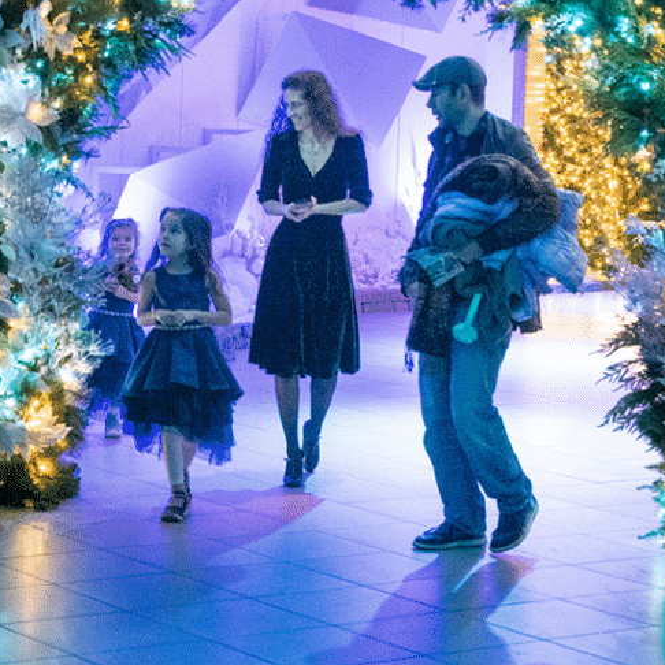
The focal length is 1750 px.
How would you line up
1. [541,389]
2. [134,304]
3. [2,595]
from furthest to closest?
[541,389]
[134,304]
[2,595]

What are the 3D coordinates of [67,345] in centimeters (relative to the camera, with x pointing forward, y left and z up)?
(601, 92, -5)

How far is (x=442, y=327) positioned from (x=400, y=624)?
1087mm

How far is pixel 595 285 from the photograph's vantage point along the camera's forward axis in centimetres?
1553

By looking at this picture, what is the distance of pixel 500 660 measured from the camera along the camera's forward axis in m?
4.33

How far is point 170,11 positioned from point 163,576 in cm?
216

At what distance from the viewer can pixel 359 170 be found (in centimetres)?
635

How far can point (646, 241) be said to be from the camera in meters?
5.48

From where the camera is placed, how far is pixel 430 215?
17.7ft

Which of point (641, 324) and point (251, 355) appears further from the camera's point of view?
point (251, 355)

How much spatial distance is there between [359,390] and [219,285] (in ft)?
11.1

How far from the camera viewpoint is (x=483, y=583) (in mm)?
5105

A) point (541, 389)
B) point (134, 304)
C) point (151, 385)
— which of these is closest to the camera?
point (151, 385)

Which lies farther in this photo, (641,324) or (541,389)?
(541,389)

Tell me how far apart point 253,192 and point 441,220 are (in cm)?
563

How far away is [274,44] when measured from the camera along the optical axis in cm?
1118

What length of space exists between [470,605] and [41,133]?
87.5 inches

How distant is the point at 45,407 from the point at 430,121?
25.5ft

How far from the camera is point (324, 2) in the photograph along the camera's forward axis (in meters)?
11.9

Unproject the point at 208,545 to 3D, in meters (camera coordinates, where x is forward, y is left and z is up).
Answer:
(5.48, 0.39, -0.66)

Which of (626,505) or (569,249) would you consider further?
(626,505)

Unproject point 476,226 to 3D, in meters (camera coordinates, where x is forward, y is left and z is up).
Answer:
(5.31, -0.43, 0.32)

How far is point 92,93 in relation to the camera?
6034 mm
